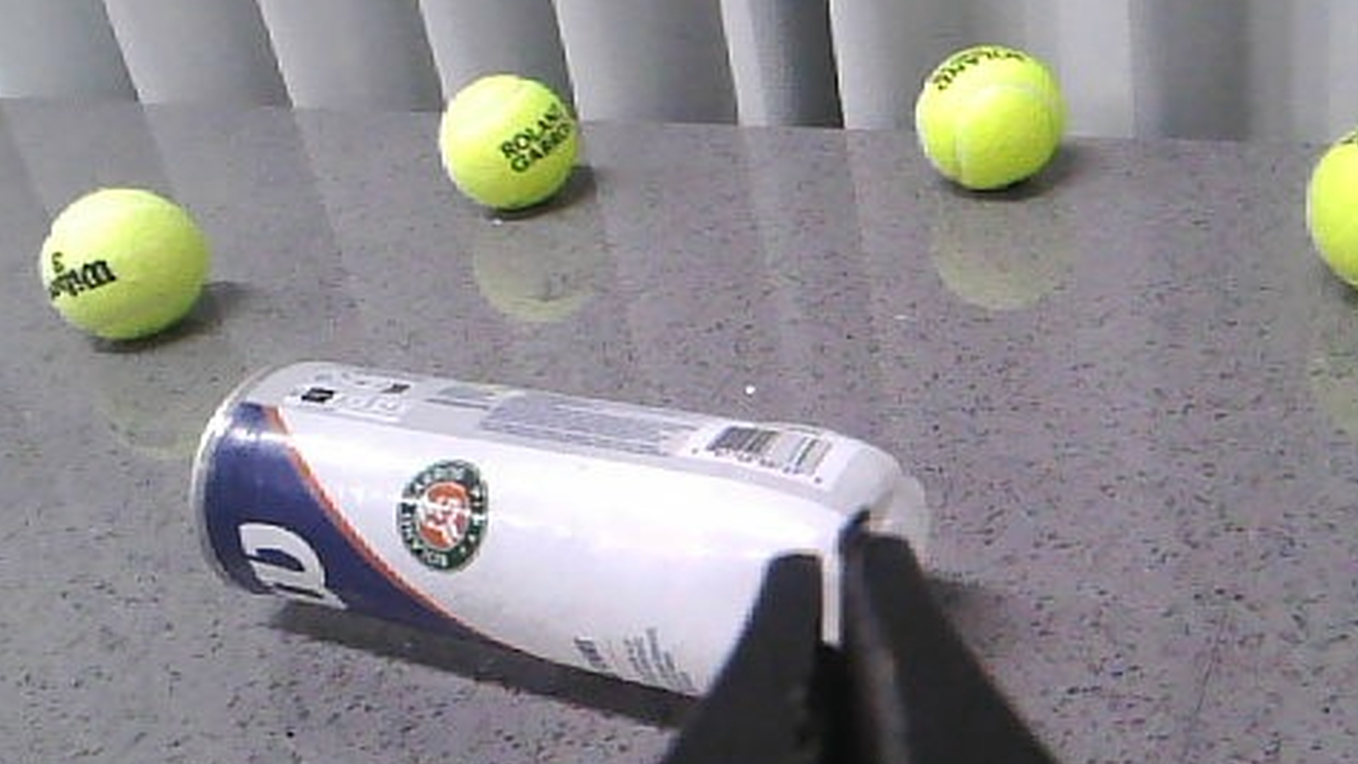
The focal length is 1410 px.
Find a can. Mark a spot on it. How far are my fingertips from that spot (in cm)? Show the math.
Where the fingertips would meet: at (851, 650), depth: about 11.7 cm
Can: at (584, 532), depth: about 36.2 cm
Forward = object depth - fingertip depth = 36.2 - 11.7 = 24.5 cm
Right of the fingertips: about -6.2 cm
Down from the fingertips: about 3.7 cm
Straight-line distance = sqrt(forward^2 + right^2 + down^2) = sqrt(24.5^2 + (-6.2)^2 + 3.7^2) = 25.5 cm
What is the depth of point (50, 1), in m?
1.025
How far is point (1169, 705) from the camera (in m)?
0.364
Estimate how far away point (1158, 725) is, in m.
0.359
